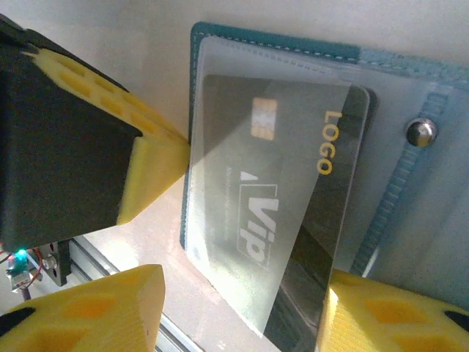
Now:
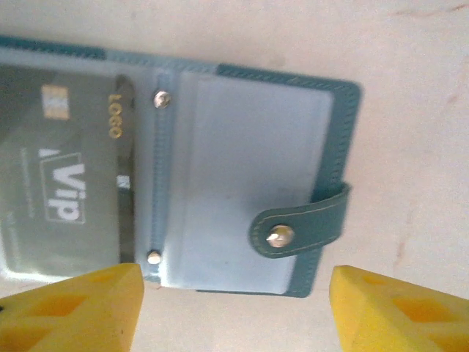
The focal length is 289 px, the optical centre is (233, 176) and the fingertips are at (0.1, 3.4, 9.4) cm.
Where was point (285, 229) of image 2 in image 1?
out of view
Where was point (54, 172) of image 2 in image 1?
[250, 201]
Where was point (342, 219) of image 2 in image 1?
out of view
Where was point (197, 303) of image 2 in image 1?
out of view
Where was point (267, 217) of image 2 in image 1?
out of view
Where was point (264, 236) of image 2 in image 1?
out of view
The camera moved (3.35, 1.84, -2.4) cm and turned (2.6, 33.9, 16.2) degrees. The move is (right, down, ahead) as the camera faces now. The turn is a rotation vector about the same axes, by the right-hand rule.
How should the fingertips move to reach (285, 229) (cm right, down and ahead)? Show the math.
In image 1: out of view, so can't triangulate
Depth ~ 12.1 cm
Right of the camera = (x - centre x) * depth / focal length = (285 - 233) * 12.1 / 289 = 2.2 cm
Down from the camera = (y - centre y) * depth / focal length = (229 - 176) * 12.1 / 289 = 2.2 cm
Offset = (right, down, depth) - fingertips = (2.2, 2.2, 12.1) - (0.1, 3.4, 9.4) = (2.1, -1.2, 2.7) cm
Between the fingers? no
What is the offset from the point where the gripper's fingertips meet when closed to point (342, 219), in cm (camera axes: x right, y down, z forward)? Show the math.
In image 1: out of view, so can't triangulate
Depth ~ 13.3 cm
Right of the camera = (x - centre x) * depth / focal length = (342 - 233) * 13.3 / 289 = 5.0 cm
Down from the camera = (y - centre y) * depth / focal length = (219 - 176) * 13.3 / 289 = 2.0 cm
Offset = (right, down, depth) - fingertips = (5.0, 2.0, 13.3) - (0.1, 3.4, 9.4) = (4.9, -1.4, 3.9) cm
Between the fingers? no
